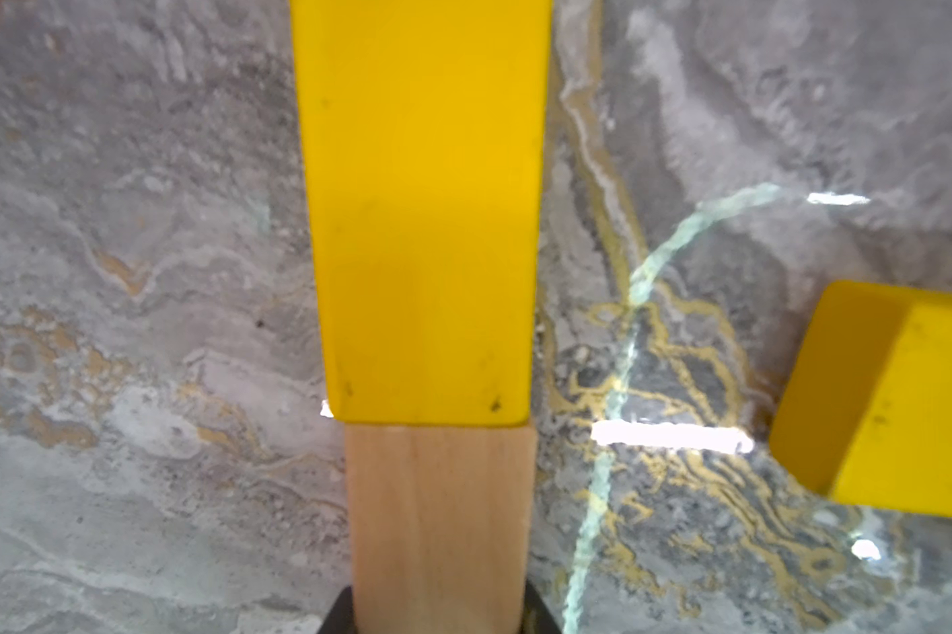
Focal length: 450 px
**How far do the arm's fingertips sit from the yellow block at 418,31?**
0.095 m

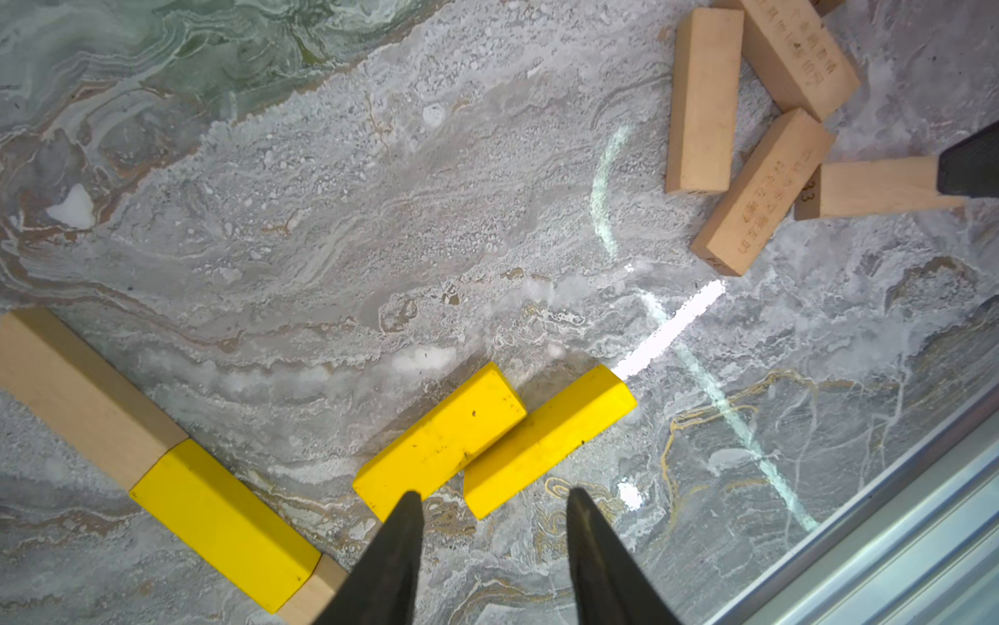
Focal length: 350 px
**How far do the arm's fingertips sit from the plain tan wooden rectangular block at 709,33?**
0.204 m

